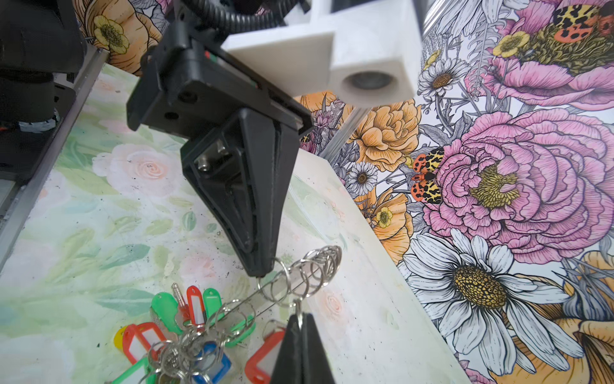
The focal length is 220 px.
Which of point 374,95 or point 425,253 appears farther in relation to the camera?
point 425,253

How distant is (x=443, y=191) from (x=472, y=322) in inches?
12.16

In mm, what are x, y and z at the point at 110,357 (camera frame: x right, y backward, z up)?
(-165, -186, -125)

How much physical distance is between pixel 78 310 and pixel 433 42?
0.982 m

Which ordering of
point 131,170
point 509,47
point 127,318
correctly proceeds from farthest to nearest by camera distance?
1. point 509,47
2. point 131,170
3. point 127,318

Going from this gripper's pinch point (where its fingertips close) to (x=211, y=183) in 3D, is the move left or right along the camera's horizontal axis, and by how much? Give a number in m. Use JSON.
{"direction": "left", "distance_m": 0.055}

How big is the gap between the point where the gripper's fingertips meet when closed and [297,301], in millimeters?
32

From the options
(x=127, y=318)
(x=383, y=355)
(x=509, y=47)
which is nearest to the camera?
(x=127, y=318)

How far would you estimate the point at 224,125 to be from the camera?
11.1cm

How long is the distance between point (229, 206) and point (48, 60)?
0.270 meters

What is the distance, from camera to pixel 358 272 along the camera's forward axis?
49.0 cm

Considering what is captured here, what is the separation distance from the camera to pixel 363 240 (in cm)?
61.5

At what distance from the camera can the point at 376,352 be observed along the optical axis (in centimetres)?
36.9

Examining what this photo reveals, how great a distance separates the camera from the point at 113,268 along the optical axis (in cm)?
22.9

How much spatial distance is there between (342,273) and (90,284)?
38.7cm

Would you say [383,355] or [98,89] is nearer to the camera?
[383,355]

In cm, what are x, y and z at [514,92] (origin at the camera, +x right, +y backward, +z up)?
(52.0, -52.5, 25.2)

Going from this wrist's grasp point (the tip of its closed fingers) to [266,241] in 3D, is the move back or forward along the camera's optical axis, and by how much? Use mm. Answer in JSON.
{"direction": "forward", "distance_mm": 21}

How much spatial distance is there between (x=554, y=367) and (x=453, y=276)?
0.684 ft

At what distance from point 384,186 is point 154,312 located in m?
0.697

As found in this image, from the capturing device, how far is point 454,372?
46.0cm

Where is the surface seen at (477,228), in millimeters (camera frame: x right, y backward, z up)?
(439, -535, -57)

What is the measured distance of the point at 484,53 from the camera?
22.93 inches

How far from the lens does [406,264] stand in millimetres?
645

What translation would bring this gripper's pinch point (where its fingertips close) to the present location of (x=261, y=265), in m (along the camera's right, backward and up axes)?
(-0.020, -0.022, 0.019)

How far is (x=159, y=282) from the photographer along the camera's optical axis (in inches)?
9.69

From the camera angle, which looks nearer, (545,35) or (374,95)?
(374,95)
